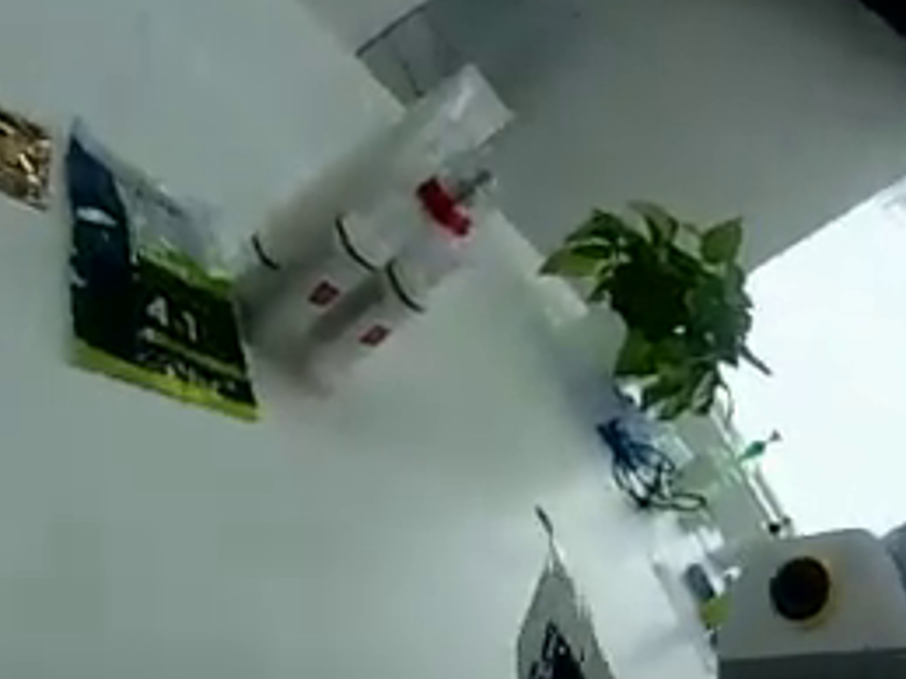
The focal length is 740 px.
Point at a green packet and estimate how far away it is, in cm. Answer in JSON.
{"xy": [152, 299], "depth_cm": 31.8}
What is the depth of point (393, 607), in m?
0.371
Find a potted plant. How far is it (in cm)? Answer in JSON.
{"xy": [673, 281], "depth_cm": 116.8}
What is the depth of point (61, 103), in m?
0.319
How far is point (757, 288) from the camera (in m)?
2.654
